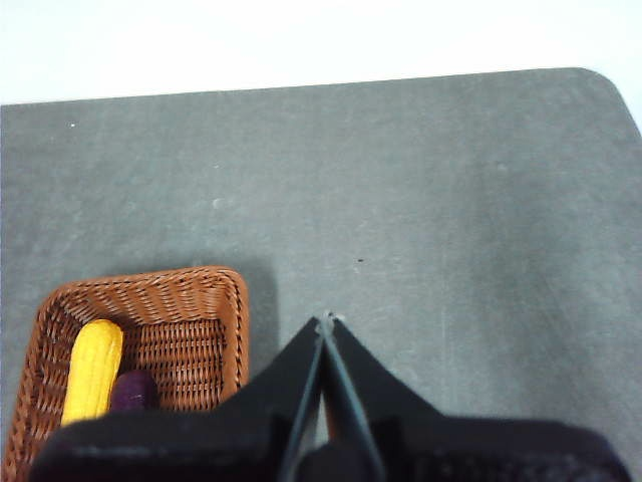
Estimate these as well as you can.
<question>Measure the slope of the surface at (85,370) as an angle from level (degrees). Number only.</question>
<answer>8</answer>
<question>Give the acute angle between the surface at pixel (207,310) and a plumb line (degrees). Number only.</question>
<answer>20</answer>
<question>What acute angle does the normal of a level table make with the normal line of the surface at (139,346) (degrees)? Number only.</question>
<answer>2</answer>
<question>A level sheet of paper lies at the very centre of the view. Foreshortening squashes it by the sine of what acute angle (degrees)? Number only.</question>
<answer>60</answer>
